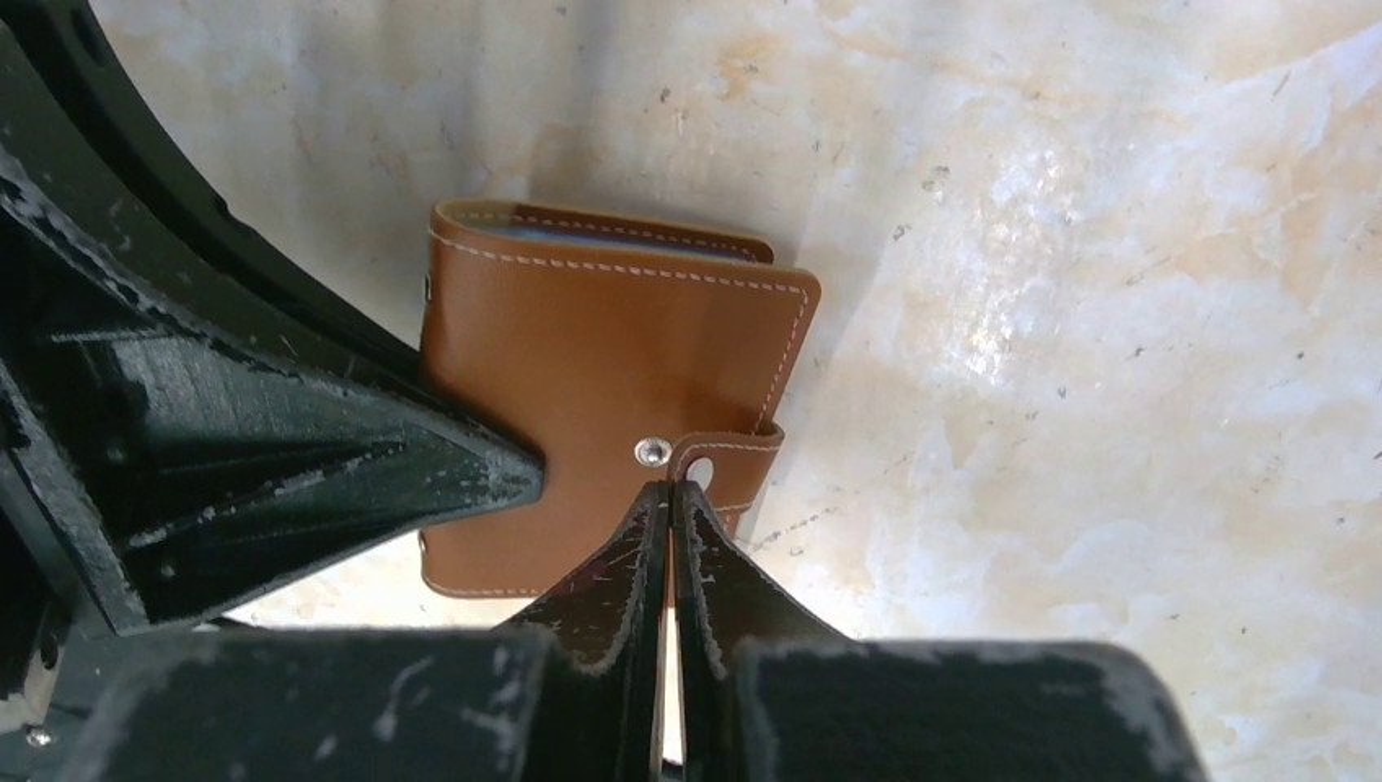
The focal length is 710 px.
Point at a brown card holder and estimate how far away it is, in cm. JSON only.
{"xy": [616, 325], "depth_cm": 14.6}
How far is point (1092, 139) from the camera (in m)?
0.145
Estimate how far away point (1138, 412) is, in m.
0.164
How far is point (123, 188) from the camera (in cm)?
10.0
